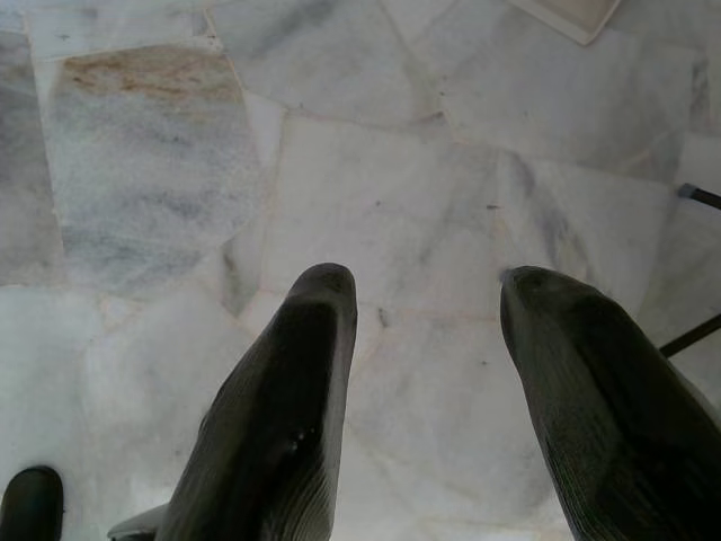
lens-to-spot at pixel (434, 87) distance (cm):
85.3
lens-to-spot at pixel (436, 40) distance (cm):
87.1
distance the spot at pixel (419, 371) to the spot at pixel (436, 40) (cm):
62.0
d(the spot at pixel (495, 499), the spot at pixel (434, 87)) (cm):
72.5
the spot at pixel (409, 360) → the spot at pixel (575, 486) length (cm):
69.1
